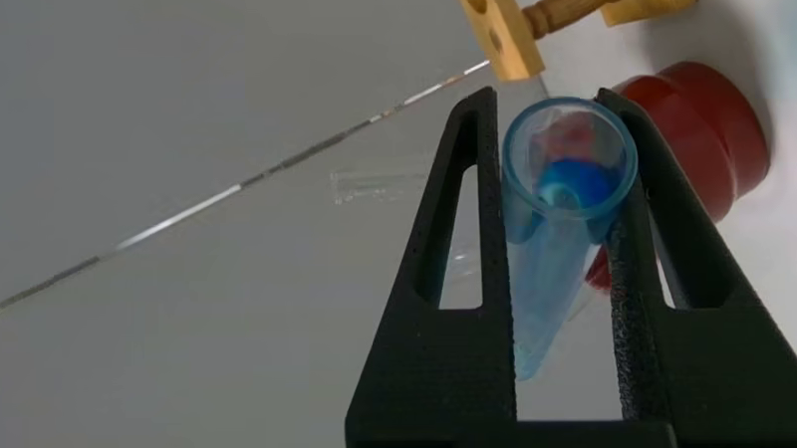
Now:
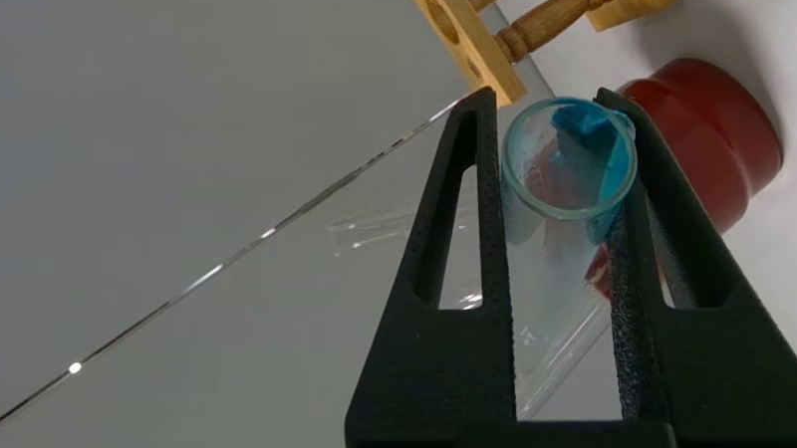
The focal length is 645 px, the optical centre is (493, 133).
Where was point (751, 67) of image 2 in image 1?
[754, 76]
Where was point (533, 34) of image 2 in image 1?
[557, 15]
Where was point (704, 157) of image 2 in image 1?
[700, 155]
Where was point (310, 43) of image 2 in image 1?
[315, 0]
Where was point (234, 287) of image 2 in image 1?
[205, 232]
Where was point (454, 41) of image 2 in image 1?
[480, 10]
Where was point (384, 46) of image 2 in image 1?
[387, 15]
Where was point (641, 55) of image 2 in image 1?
[644, 55]
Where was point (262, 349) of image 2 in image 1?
[224, 298]
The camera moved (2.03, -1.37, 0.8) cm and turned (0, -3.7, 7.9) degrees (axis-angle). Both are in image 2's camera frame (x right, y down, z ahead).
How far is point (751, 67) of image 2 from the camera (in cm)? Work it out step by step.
Match in image 1: (754, 76)
Lens distortion: small
With the camera's turn undone = (754, 76) rotated by (0, 3.7, -7.9) degrees = (793, 35)
Disparity in x = 793 − 751 = 42 px
Pixels from centre = 793 − 493 = 300 px
Depth = (focal length × move right − pixels from centre × move ahead) ÷ disparity = (645 × 2.03 − 300 × 0.8) ÷ 42 = (1309.35 − 240) ÷ 42 = 1069.35 ÷ 42 = 25.5 cm
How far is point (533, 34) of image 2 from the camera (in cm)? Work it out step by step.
Match in image 1: (557, 15)
Lens distortion: small
With the camera's turn undone = (557, 15) rotated by (0, 3.7, -7.9) degrees = (582, 3)
Disparity in x = 582 − 533 = 49 px
Pixels from centre = 582 − 493 = 89 px
Depth = (focal length × move right − pixels from centre × move ahead) ÷ disparity = (645 × 2.03 − 89 × 0.8) ÷ 49 = (1309.35 − 71.2) ÷ 49 = 1238.15 ÷ 49 = 25.3 cm
